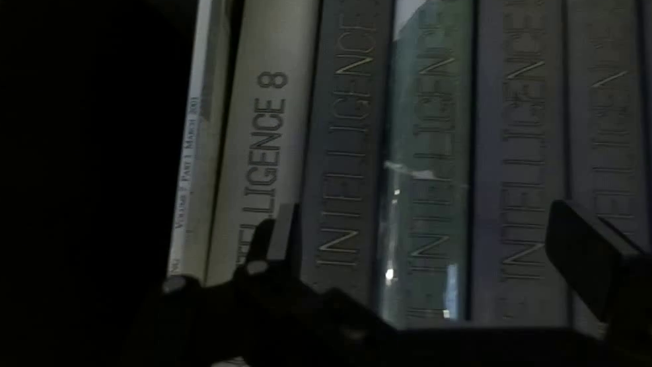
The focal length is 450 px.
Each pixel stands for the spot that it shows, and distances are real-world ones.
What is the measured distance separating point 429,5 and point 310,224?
0.122 m

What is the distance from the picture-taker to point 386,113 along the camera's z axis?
0.220 m

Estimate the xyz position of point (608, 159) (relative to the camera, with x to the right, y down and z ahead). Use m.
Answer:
(0.132, -0.011, 0.208)

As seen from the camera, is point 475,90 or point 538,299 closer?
point 538,299

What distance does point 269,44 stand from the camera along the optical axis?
234 millimetres

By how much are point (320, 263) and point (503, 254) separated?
8.3 cm

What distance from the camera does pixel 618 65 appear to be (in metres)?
0.213

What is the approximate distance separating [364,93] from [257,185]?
6.9 centimetres

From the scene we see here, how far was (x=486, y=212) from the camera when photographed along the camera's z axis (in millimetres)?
206

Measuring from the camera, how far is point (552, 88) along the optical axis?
8.27 inches

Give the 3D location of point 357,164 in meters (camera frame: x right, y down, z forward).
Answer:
(0.015, -0.009, 0.216)

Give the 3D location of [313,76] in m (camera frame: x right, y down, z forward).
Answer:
(-0.006, -0.056, 0.233)

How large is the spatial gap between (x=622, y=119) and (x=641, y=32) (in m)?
0.049

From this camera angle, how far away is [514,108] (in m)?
0.208

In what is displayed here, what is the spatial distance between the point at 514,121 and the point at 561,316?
3.51 inches

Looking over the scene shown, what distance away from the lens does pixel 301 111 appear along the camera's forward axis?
228mm

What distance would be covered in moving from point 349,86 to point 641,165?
0.142m

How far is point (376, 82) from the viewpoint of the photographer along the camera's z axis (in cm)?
22.0

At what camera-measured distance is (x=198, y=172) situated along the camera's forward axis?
0.205 metres
